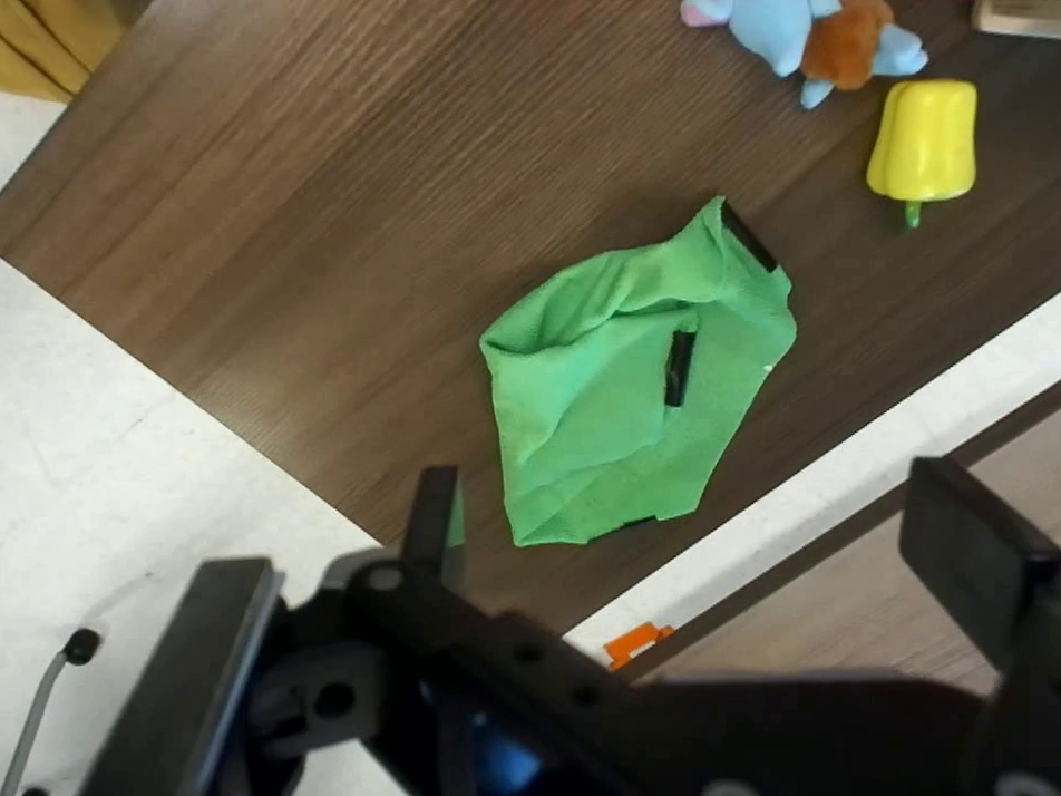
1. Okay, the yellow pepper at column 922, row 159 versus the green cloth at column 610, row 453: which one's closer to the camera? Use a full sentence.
Measured from the camera, the closer of the yellow pepper at column 922, row 159 and the green cloth at column 610, row 453 is the yellow pepper.
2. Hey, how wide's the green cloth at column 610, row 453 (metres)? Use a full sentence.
The physical width of the green cloth at column 610, row 453 comes out to 0.188 m.
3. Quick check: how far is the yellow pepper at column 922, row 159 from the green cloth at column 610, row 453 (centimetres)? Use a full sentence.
The 3D distance between the yellow pepper at column 922, row 159 and the green cloth at column 610, row 453 comes to 23.7 cm.
